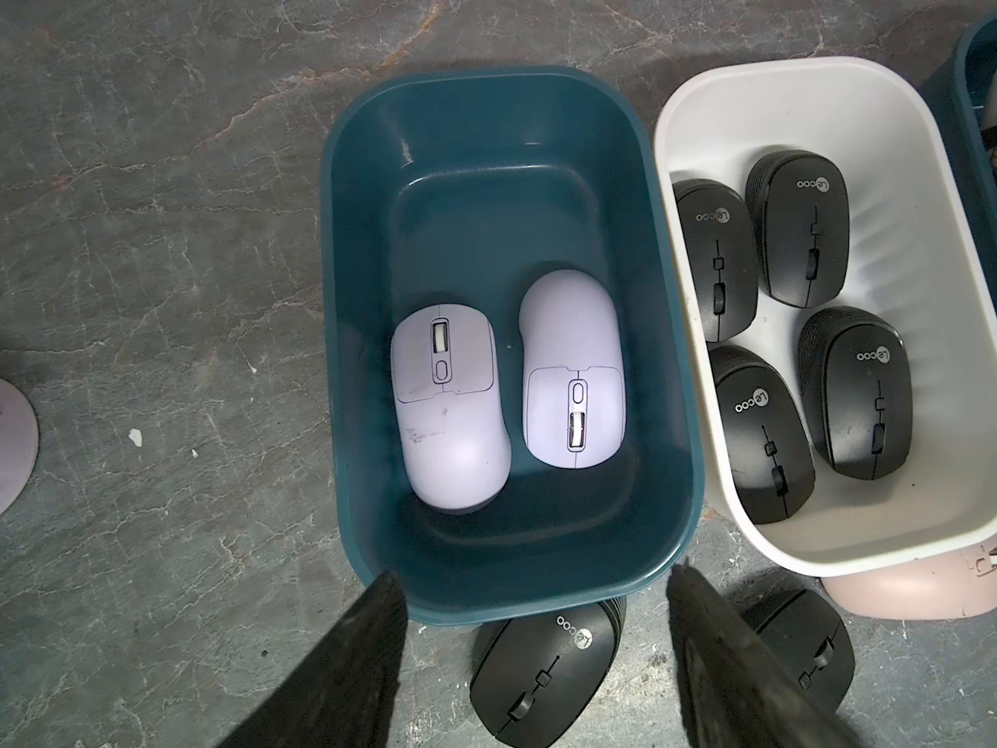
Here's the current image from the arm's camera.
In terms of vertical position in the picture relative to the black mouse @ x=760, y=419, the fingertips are further down.
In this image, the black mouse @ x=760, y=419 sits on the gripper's right.
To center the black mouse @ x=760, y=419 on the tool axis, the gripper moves 12.4 cm to the right and 4.6 cm down.
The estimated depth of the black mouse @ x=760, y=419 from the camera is 23.7 cm.
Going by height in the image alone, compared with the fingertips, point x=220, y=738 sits lower.
